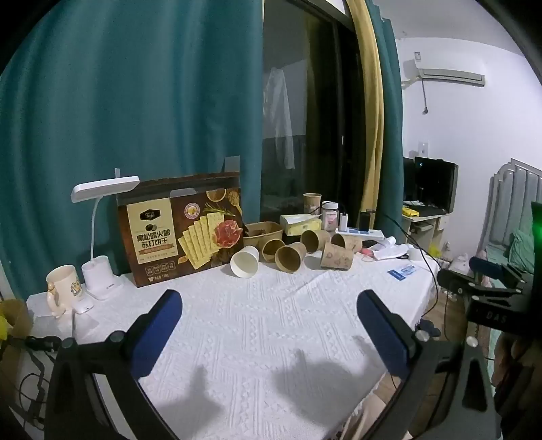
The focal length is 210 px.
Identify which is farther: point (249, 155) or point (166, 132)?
point (249, 155)

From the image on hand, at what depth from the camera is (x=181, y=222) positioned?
0.48 meters

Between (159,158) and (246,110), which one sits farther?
(246,110)

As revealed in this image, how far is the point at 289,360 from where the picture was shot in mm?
285

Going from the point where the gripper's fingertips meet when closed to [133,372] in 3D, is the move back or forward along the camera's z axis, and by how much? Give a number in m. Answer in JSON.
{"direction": "back", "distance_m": 0.079}

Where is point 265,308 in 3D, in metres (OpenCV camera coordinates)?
(-0.006, 0.160, 0.411)

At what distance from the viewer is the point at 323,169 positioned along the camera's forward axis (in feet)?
4.28

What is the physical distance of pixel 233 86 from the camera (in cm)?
51.1

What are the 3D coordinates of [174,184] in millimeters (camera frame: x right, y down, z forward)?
(-223, -110, 449)

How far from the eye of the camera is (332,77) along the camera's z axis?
1.06 m

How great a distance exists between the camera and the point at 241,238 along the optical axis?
0.60 m

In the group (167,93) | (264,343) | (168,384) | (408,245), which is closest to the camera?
(168,384)

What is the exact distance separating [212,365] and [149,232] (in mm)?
334

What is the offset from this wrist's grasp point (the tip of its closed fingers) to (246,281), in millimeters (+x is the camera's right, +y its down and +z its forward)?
(-56, 90, 379)

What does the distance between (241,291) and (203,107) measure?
1.765 feet

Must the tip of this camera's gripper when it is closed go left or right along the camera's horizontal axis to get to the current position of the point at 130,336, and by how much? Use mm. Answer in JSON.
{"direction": "left", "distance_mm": 57}

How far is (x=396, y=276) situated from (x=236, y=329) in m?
0.44

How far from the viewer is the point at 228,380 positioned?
24.5 centimetres

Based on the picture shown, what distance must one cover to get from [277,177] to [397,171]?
817 mm

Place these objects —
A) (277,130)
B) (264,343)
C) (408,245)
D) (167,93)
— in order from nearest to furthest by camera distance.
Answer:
(264,343)
(167,93)
(408,245)
(277,130)

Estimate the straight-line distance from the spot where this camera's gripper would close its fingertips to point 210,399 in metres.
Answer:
0.23

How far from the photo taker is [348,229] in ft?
2.51

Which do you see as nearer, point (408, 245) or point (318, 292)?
point (318, 292)

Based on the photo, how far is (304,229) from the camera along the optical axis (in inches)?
27.06

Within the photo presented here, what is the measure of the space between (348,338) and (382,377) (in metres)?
0.10

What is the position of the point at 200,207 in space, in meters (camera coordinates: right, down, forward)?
(-0.172, -0.058, 0.502)

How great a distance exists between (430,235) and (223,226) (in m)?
1.59
